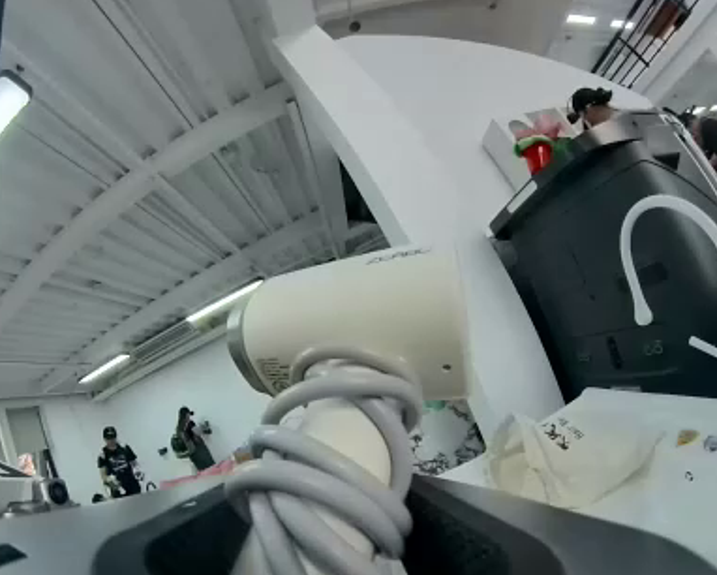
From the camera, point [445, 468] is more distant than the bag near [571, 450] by 2.0 feet.
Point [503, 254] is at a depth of 3.1 feet.
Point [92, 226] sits 5.1 feet from the camera.
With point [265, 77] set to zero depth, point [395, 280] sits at -5.2 feet.
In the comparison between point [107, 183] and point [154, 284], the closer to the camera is point [107, 183].
